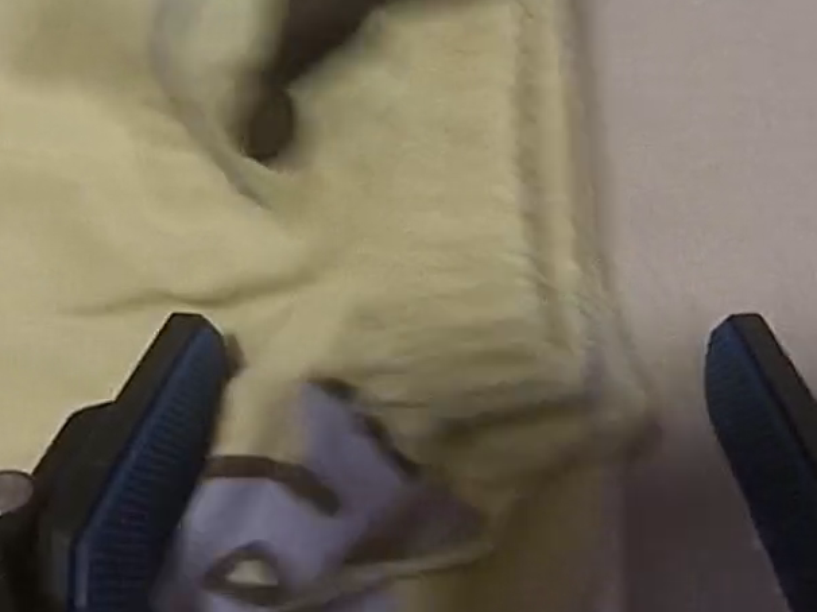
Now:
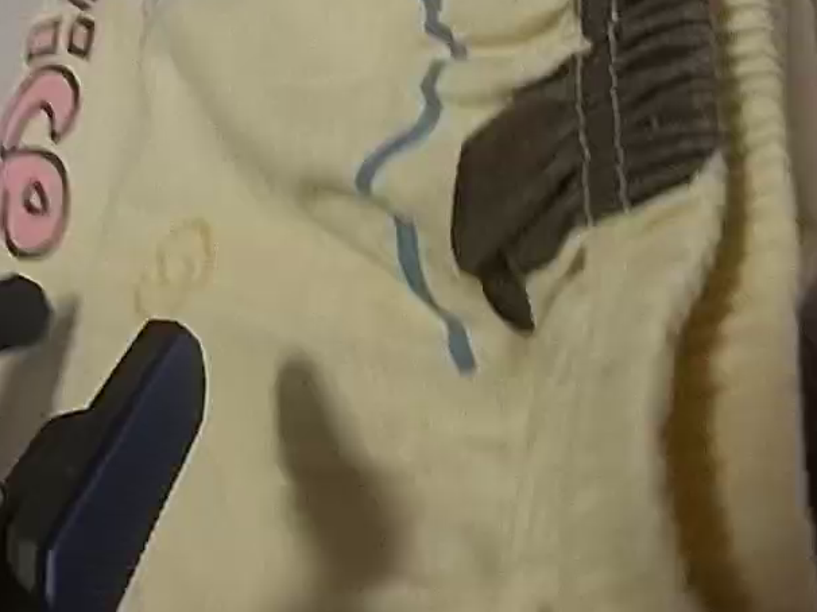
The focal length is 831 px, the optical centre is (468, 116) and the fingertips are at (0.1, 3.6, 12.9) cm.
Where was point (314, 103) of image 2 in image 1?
out of view
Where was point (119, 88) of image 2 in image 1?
out of view
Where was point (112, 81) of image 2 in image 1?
out of view
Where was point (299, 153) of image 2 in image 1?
[86, 10]
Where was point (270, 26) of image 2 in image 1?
out of view
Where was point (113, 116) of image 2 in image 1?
out of view
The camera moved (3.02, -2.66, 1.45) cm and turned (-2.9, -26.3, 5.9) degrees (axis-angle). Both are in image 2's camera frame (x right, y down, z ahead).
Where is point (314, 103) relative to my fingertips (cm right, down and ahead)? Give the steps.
In image 1: out of view, so can't triangulate
Estimated depth ≈ 15.2 cm
Right of the camera = (x - centre x) · depth / focal length = (314 - 468) · 15.2 / 831 = -2.8 cm
Down from the camera = (y - centre y) · depth / focal length = (103 - 116) · 15.2 / 831 = -0.2 cm
Offset = (right, down, depth) - fingertips = (-2.8, -0.2, 15.2) - (0.1, 3.6, 12.9) = (-2.9, -3.8, 2.3) cm
Between the fingers? no
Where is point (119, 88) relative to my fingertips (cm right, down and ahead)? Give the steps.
In image 1: out of view, so can't triangulate
Estimated depth ≈ 22.4 cm
Right of the camera ≈ -10.0 cm
Down from the camera ≈ -0.8 cm
Offset = (right, down, depth) - fingertips = (-10.0, -0.8, 22.4) - (0.1, 3.6, 12.9) = (-10.1, -4.4, 9.5) cm
Between the fingers? no
